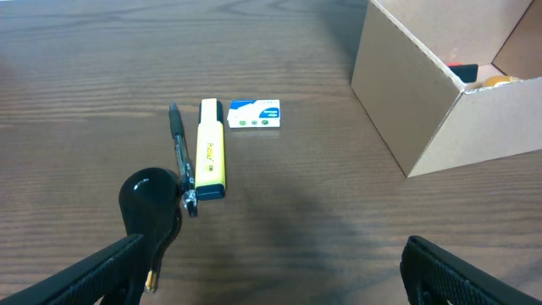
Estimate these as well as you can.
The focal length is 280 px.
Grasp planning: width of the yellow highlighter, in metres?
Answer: 0.025 m.
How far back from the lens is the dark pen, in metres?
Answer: 0.232 m.
